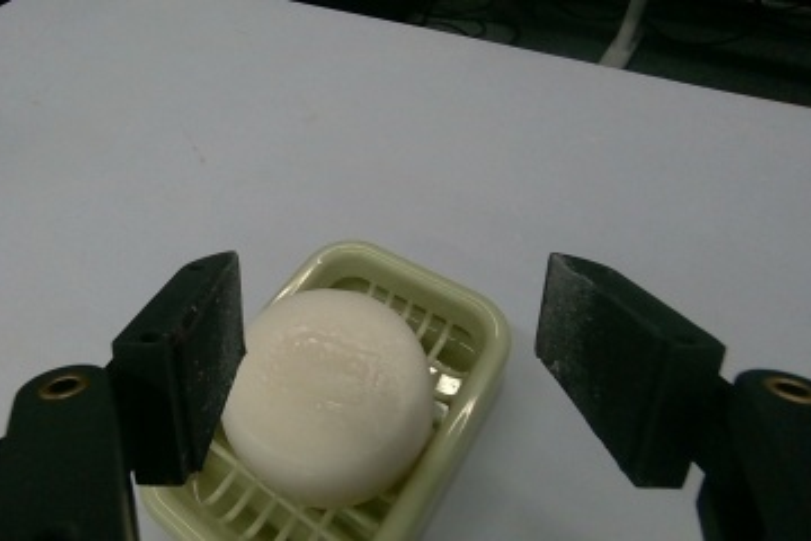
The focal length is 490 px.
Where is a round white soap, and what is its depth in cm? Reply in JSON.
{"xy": [330, 395], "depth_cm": 14.2}
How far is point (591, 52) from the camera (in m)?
1.351
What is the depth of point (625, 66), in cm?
131.6
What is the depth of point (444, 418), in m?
0.157
